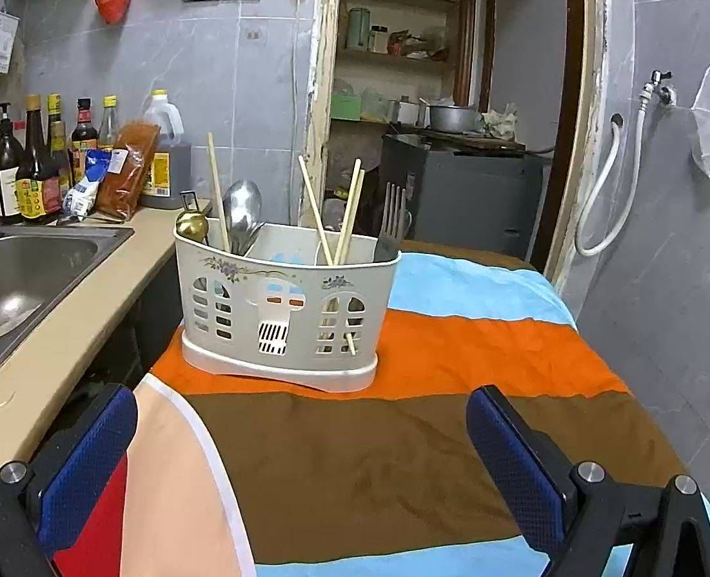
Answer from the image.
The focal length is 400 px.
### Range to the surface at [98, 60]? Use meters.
Looks like 0.653 m.

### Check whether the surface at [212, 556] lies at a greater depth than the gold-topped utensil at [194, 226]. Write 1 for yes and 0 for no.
0

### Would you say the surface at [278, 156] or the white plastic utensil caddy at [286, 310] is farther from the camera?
The surface at [278, 156] lies farther out.

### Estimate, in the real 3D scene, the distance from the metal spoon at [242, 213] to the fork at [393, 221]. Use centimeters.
Roughly 13.3 cm.

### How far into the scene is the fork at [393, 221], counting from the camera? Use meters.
0.321 m.

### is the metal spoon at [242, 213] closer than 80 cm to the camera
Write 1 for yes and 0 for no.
1

